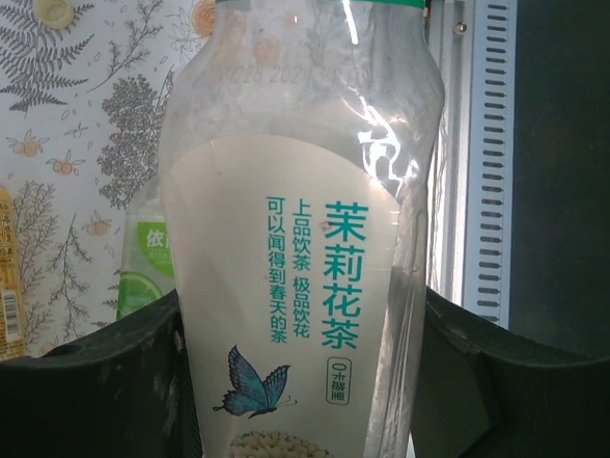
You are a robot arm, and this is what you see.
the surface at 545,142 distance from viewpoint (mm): 363
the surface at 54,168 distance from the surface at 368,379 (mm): 359
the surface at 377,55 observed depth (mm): 68
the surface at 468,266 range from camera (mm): 348
